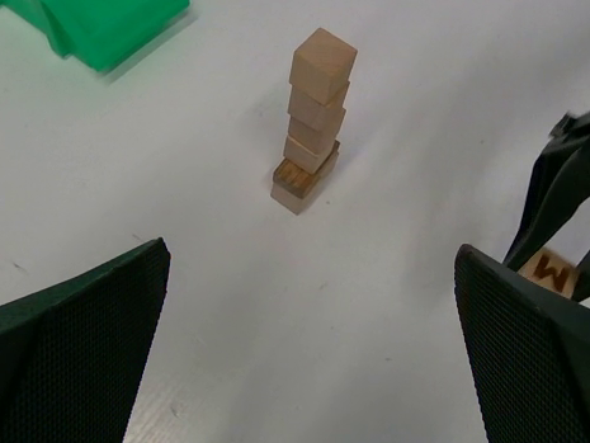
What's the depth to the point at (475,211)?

46.2 cm.

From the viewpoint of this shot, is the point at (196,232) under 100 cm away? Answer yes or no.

Yes.

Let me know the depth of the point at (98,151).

43.6 cm.

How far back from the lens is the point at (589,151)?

21.4 cm.

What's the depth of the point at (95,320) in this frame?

11.0 cm.

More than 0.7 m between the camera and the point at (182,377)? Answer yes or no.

No.

